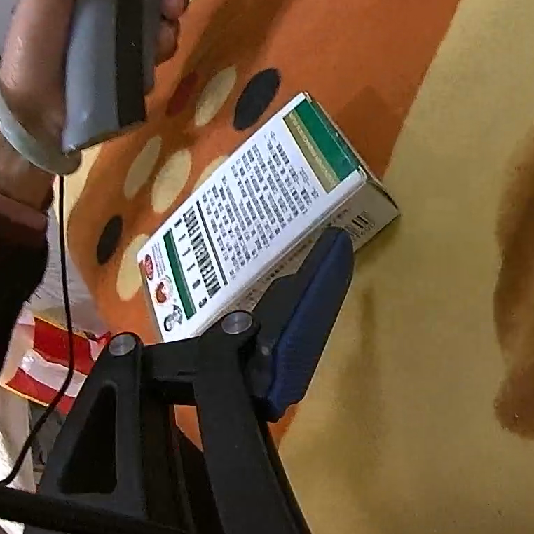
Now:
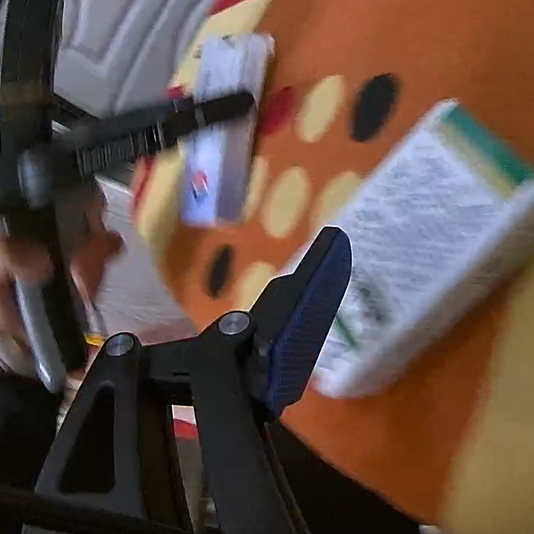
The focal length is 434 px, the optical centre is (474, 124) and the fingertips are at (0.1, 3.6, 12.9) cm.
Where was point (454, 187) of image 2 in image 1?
[289, 173]
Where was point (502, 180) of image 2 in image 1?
[328, 170]
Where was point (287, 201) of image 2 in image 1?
[172, 180]
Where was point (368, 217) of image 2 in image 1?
[220, 194]
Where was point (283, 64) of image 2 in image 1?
[194, 52]
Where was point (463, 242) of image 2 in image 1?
[286, 223]
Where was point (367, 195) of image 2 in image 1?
[222, 175]
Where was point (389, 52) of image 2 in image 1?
[280, 48]
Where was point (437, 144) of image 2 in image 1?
[284, 132]
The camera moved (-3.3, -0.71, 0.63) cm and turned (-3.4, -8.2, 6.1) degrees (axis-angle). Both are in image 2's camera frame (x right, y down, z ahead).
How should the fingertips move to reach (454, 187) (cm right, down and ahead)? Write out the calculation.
Same point in image 1: (289, 173)
Lens distortion: too large to triangulate
Depth ≈ 13.4 cm
Right of the camera = (x - centre x) * depth / focal length = (454 - 474) * 13.4 / 434 = -0.6 cm
Down from the camera = (y - centre y) * depth / focal length = (187 - 124) * 13.4 / 434 = 1.9 cm
Offset = (right, down, depth) - fingertips = (-0.6, 1.9, 13.4) - (0.1, 3.6, 12.9) = (-0.7, -1.7, 0.5) cm
If I closed now, would that point be between the fingertips? maybe
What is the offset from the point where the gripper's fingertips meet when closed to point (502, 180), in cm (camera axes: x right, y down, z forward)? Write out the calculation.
Same point in image 1: (328, 170)
Lens distortion: small
Without the rotation = (328, 170) rotated by (3.4, 8.2, -6.1) degrees = (399, 154)
Disparity in x = 399 - 502 = -103 px
Pixels from centre = 399 - 474 = -75 px
Depth = (focal length * move right - pixels from centre * move ahead) / disparity = (434 * (-3.3) - (-75) * 0.63) / (-103) = (-1432.2 - (-47.25)) / (-103) = -1384.95 / (-103) = 13.4 cm
Right of the camera = (x - centre x) * depth / focal length = (502 - 474) * 13.4 / 434 = 0.9 cm
Down from the camera = (y - centre y) * depth / focal length = (180 - 124) * 13.4 / 434 = 1.7 cm
Offset = (right, down, depth) - fingertips = (0.9, 1.7, 13.4) - (0.1, 3.6, 12.9) = (0.8, -1.9, 0.5) cm
If I closed now, would that point be between the fingertips? maybe
